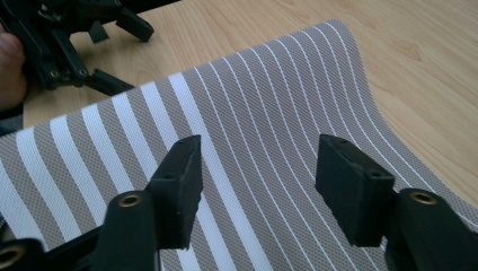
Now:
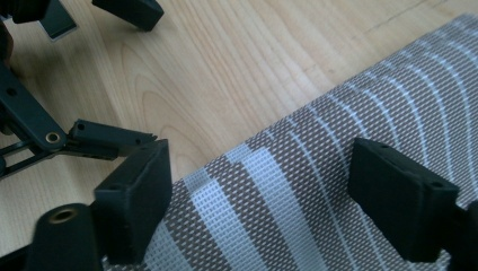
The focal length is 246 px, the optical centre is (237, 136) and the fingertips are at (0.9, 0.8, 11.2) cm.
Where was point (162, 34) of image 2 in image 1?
[156, 44]
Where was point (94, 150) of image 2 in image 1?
[100, 86]
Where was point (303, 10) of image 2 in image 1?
[241, 33]
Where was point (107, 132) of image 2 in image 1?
[108, 77]
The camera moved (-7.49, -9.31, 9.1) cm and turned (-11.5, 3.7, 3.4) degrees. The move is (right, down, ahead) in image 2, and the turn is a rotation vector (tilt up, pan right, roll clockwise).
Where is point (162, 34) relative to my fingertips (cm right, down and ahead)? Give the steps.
Match in image 1: (156, 44)
Lens distortion: small
Corrected for the turn = (156, 44) rotated by (11.5, -3.7, -3.4) degrees = (121, -15)
Parallax in y = -15 − 34 = -49 px
Pixels from centre = -15 − 136 = -151 px
Depth = (focal length × move down − pixels from centre × move ahead) ÷ parallax = (246 × (-9.31) − (-151) × 9.1) ÷ (-49) = (-2290.26 − (-1374.1)) ÷ (-49) = -916.16 ÷ (-49) = 18.7 cm
Right of the camera = (x − centre x) × depth ÷ focal length = (162 − 237) × 18.7 ÷ 246 = -5.7 cm
Down from the camera = (y − centre y) × depth ÷ focal length = (34 − 136) × 18.7 ÷ 246 = -7.8 cm
From the fingertips = (right, down, depth) − fingertips = (-5.7, -7.8, 18.7) − (0.9, 0.8, 11.2) = (-6.6, -8.6, 7.5) cm
Between the fingers? no
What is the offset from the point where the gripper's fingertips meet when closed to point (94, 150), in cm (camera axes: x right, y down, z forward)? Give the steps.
Match in image 1: (100, 86)
Lens distortion: small
Corrected for the turn = (100, 86) rotated by (11.5, -3.7, -3.4) degrees = (64, 38)
Parallax in y = 38 − 150 = -112 px
Pixels from centre = 38 − 136 = -98 px
Depth = (focal length × move down − pixels from centre × move ahead) ÷ parallax = (246 × (-9.31) − (-98) × 9.1) ÷ (-112) = (-2290.26 − (-891.8)) ÷ (-112) = -1398.46 ÷ (-112) = 12.5 cm
Right of the camera = (x − centre x) × depth ÷ focal length = (94 − 237) × 12.5 ÷ 246 = -7.3 cm
Down from the camera = (y − centre y) × depth ÷ focal length = (150 − 136) × 12.5 ÷ 246 = 0.7 cm
From the fingertips = (right, down, depth) − fingertips = (-7.3, 0.7, 12.5) − (0.9, 0.8, 11.2) = (-8.2, -0.1, 1.3) cm
Between the fingers? no
